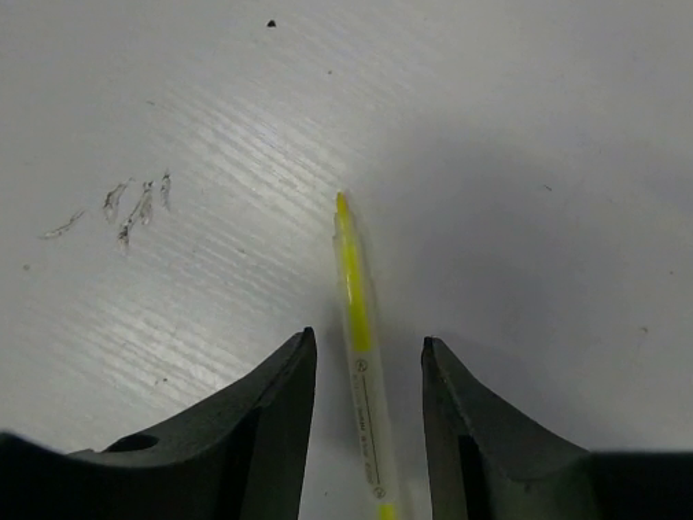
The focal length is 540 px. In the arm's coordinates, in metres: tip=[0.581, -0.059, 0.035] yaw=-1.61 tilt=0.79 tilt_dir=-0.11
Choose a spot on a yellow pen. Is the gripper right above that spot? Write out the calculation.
Yellow pen: pixel (360, 362)
Going straight down, the gripper lands at: (368, 336)
Offset right in the picture ≈ -0.002 m
Offset up in the picture ≈ -0.008 m
Picture right, in the arm's axes = (cos(yaw), sin(yaw)) = (cos(-1.61), sin(-1.61)) = (-0.039, -0.999)
Picture up, in the arm's axes = (-sin(yaw), cos(yaw)) = (0.999, -0.039)
Move = offset right · picture right + offset up · picture up = -0.002 · (-0.039, -0.999) + (-0.008) · (0.999, -0.039) = (-0.008, 0.002) m
New position = tip + move = (0.581, -0.059) + (-0.008, 0.002) = (0.573, -0.057) m
Length of the move = √((-0.008)² + 0.002²) = 0.008 m
Lined up (within 0.02 m)? 0.008 < 0.02, so yes
